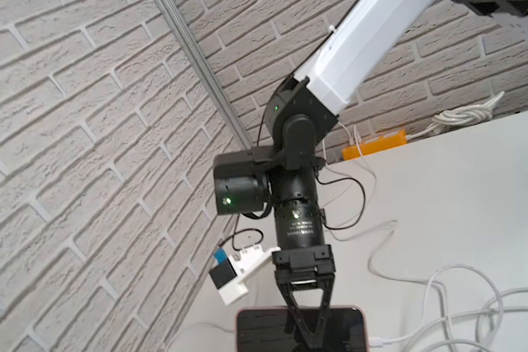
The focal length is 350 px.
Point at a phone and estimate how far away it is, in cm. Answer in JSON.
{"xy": [272, 351], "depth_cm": 40.3}
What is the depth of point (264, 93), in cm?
94.7
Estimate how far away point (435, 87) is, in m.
0.782
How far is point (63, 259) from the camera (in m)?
0.592
